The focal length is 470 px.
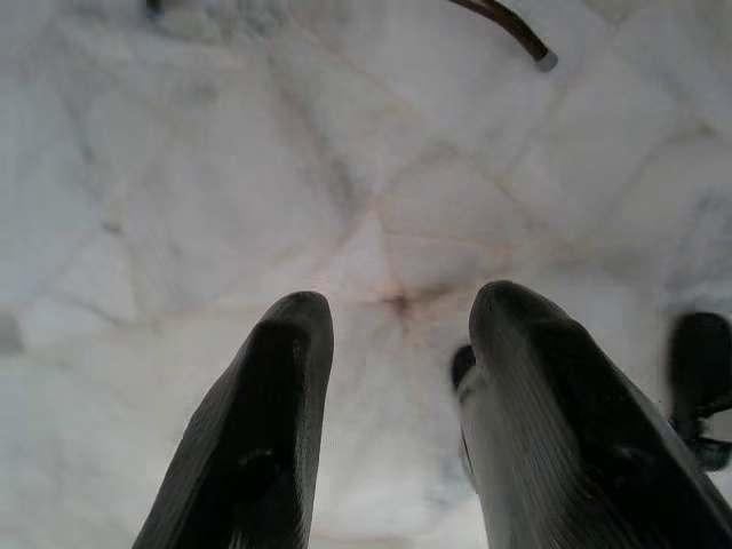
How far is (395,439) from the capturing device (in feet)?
2.13

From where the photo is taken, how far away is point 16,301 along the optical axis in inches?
32.08

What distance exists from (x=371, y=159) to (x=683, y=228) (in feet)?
1.49

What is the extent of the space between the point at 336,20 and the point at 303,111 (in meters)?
0.16

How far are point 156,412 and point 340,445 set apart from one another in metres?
0.30

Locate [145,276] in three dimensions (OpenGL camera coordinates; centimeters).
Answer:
(-36.2, -0.4, -75.4)

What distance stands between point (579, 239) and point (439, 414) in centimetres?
31.8

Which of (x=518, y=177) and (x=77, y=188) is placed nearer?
(x=518, y=177)

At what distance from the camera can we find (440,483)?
0.64m

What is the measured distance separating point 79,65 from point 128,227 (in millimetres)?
334

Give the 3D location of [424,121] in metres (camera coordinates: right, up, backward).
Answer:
(0.088, 0.232, -0.702)

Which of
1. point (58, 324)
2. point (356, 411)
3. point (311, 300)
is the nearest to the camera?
point (311, 300)

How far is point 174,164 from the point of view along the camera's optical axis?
78.2 centimetres

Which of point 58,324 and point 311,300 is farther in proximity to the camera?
point 58,324

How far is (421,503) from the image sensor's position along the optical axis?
63.7 centimetres

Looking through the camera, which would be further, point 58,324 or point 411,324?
point 58,324

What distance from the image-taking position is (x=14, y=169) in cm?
84.5

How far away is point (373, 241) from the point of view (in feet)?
2.25

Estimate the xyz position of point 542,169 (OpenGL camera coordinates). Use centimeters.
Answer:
(25.7, 15.2, -67.2)

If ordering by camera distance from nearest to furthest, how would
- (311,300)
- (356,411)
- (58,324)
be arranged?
(311,300) → (356,411) → (58,324)

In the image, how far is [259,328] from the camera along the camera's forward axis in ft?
0.25

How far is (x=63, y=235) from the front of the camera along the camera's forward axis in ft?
2.67

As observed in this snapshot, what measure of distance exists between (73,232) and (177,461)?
899 mm
